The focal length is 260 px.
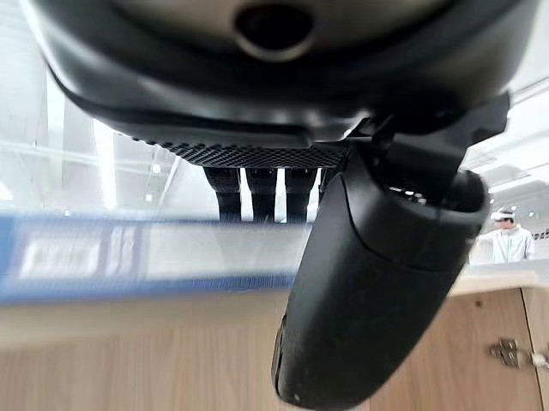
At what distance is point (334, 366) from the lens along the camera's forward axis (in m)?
0.077

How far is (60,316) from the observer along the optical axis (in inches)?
4.39

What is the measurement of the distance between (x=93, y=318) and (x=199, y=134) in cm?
10.3

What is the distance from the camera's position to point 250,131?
6.5cm

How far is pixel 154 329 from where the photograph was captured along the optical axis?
12.7 cm

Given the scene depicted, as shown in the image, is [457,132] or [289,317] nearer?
[457,132]

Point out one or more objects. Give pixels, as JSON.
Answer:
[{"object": "person", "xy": [510, 241]}]

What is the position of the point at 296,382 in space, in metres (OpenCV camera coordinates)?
(0.003, 0.055, 0.086)

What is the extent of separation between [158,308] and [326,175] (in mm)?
95

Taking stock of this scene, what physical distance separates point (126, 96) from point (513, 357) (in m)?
0.636

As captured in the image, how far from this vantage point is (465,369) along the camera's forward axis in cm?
50.8

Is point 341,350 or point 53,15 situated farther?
point 341,350

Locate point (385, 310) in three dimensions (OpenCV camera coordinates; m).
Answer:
(0.025, 0.024, 0.068)

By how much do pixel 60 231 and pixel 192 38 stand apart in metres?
0.110

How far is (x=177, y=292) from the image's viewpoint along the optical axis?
11.4 cm

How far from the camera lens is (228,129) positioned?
65 mm

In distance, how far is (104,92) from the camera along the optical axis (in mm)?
53

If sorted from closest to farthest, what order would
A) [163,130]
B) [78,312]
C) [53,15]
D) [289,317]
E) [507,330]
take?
[53,15]
[163,130]
[289,317]
[78,312]
[507,330]
